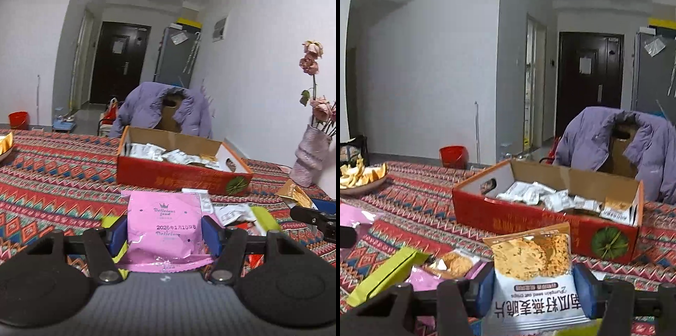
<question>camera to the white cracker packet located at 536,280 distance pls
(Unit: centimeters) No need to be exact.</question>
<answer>12</answer>
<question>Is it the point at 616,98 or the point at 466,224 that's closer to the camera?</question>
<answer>point at 466,224</answer>
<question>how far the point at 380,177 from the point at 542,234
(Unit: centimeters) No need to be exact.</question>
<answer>66</answer>
